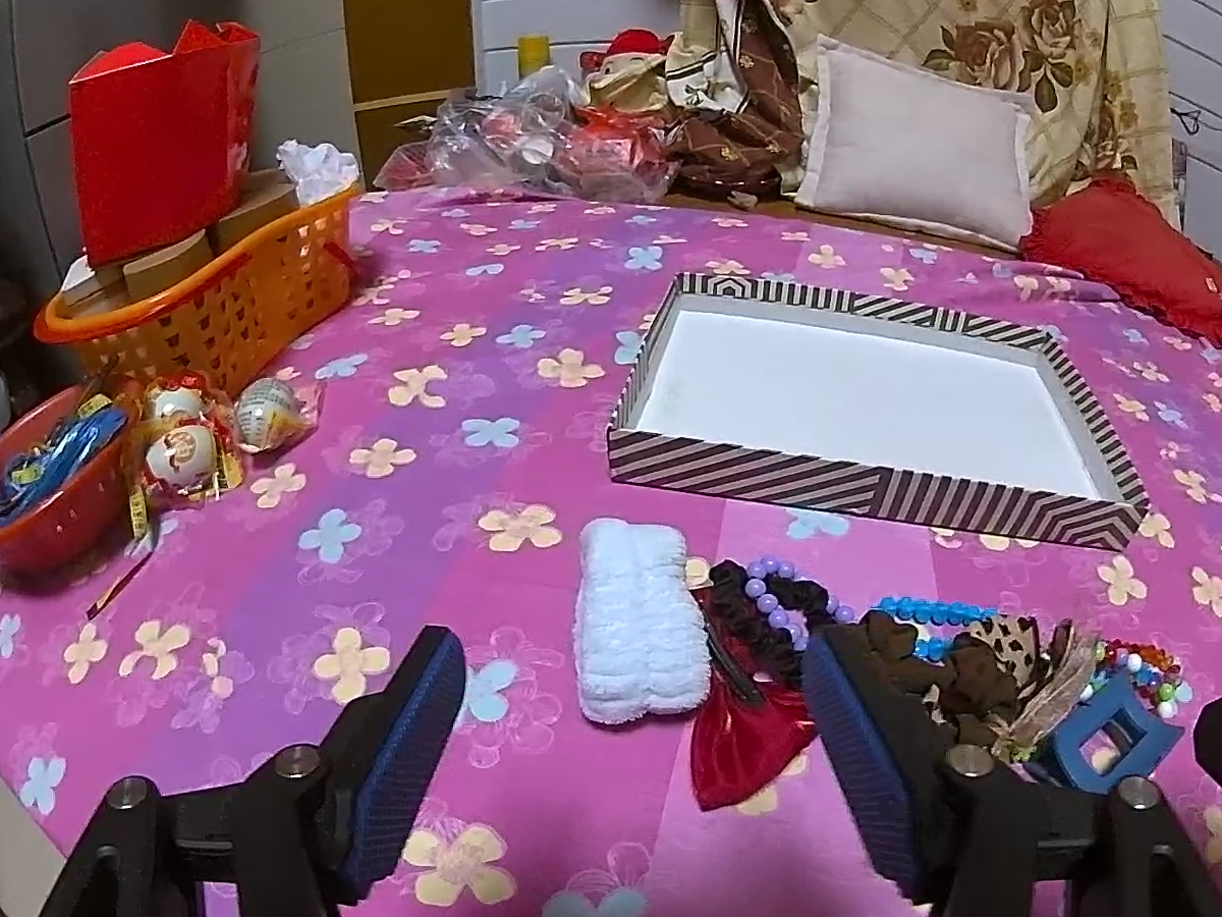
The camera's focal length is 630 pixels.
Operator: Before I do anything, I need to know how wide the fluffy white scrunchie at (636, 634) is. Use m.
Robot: 0.049m
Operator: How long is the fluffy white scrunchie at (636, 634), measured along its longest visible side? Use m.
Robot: 0.075m
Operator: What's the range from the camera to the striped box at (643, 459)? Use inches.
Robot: 13.3in
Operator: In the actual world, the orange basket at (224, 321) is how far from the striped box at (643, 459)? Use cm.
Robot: 34.7cm
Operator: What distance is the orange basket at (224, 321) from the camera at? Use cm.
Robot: 40.1cm
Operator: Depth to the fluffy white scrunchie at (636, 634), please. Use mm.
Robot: 226mm
